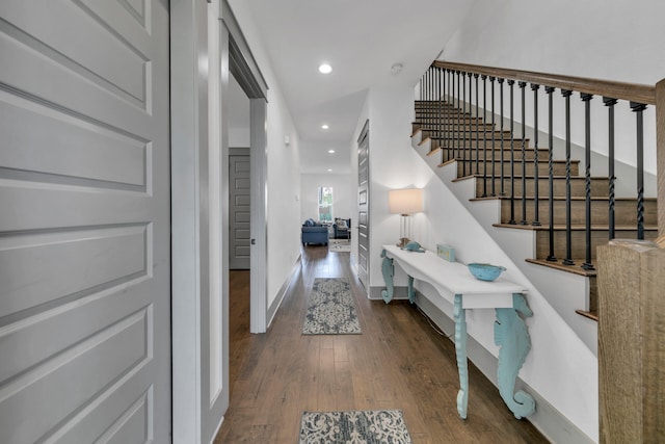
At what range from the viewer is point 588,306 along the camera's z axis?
1058 mm

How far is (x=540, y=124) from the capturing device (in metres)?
2.44

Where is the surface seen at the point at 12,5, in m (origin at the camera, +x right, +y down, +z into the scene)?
(-0.67, -0.45, 0.54)

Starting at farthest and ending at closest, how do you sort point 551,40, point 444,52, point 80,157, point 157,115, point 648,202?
point 444,52
point 551,40
point 648,202
point 157,115
point 80,157

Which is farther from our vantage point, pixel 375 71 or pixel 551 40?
pixel 375 71

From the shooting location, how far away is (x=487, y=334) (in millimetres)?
1817

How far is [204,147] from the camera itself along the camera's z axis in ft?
3.87

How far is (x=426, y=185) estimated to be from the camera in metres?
3.01

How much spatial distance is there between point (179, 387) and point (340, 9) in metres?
2.66

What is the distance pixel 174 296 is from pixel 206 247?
24 centimetres

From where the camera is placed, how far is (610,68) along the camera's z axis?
181 cm

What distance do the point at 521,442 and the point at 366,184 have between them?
286 cm

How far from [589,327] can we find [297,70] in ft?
10.3

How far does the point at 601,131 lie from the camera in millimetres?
2008

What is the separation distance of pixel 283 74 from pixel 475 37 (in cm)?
223

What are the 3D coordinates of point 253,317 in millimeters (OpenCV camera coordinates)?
(-730, 878, 2393)

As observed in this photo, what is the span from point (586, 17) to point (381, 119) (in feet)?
6.14

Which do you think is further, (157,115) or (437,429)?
(437,429)

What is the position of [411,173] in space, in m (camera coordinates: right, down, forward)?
(1.02, -0.62, 3.33)

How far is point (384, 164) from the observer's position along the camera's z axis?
332cm

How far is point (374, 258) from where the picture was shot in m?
3.35

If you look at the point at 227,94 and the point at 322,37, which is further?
the point at 322,37

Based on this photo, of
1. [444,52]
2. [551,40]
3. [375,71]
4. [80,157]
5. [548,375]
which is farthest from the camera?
[444,52]
